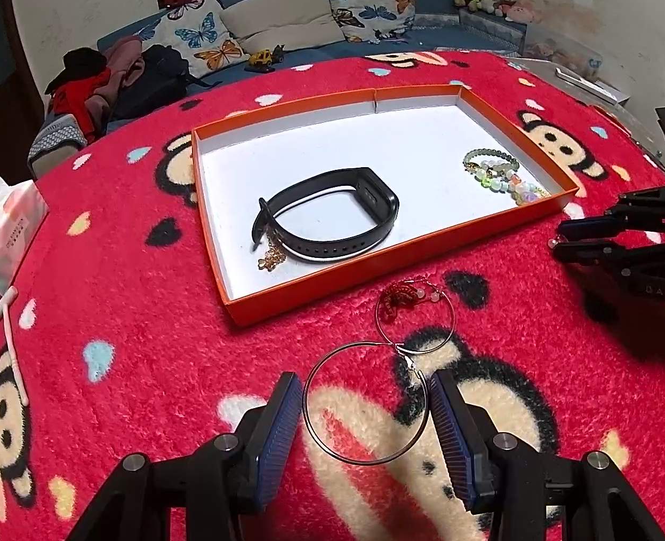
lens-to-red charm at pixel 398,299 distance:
0.20 meters.
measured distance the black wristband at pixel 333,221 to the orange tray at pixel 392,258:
0.06 meters.
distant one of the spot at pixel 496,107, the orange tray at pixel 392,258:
The spot at pixel 496,107.
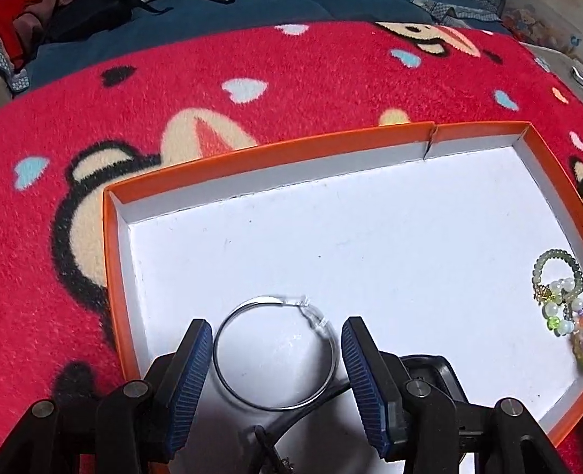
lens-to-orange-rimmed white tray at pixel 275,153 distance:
0.15 meters.
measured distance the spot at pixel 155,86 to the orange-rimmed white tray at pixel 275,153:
0.13 meters.
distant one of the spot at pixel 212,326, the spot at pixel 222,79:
The spot at pixel 222,79.
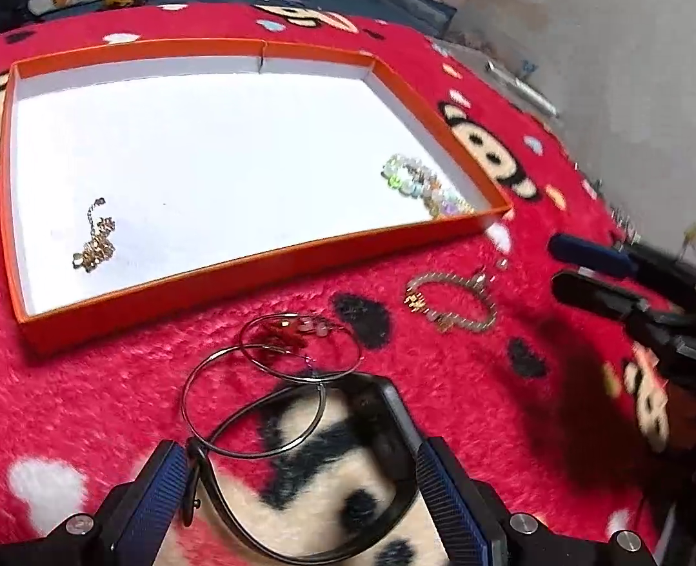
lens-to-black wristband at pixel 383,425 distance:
0.15 meters.
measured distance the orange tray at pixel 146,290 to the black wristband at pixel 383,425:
0.11 meters.
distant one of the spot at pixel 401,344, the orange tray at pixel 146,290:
The spot at pixel 401,344.
